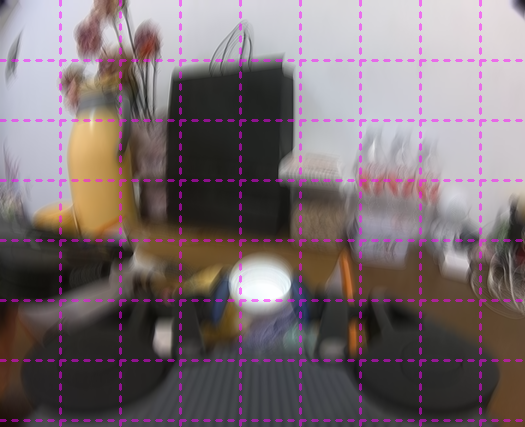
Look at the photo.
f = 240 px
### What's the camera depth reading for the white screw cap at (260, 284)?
Approximately 14.4 cm.

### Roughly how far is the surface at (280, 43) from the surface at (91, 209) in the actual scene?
Approximately 51.9 cm.

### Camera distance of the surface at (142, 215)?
Approximately 54.6 cm.

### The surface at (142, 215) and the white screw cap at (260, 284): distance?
Approximately 49.8 cm.

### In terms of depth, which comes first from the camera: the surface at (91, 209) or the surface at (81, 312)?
The surface at (81, 312).

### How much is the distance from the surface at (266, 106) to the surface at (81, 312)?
Approximately 39.3 cm.

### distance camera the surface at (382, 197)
Approximately 44.1 cm.

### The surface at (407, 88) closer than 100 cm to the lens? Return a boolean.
True

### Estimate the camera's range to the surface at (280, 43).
Approximately 43.6 cm.

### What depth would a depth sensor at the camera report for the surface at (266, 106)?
Approximately 38.7 cm.

